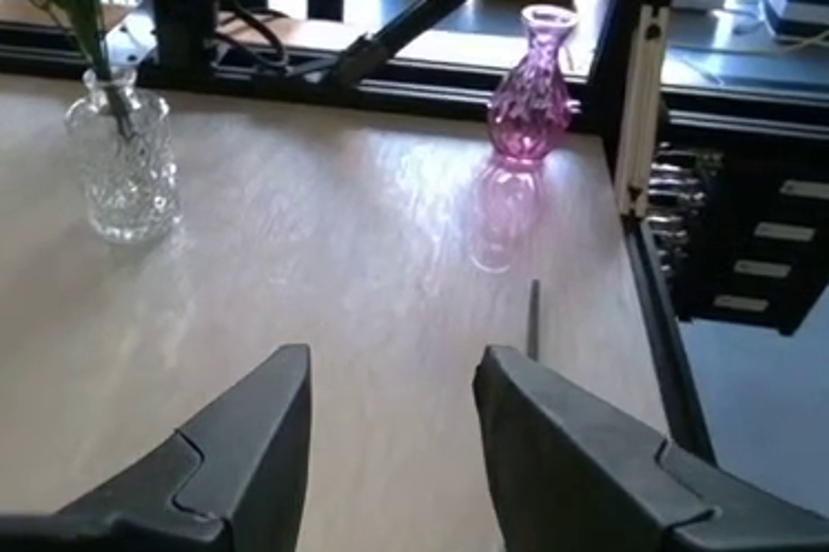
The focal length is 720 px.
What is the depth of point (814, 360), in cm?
144.1
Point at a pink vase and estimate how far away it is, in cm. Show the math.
Location: (533, 87)
Edges: (511, 162), (569, 8)
Size in the image = sqrt((569 - 511)^2 + (162 - 8)^2) = 165 px
True size: about 11.7 cm
Distance from the camera = focal length * true size / size in the image = 720 * 11.7 / 165 = 51.1 cm
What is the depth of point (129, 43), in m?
0.67
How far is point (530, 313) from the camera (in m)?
0.44
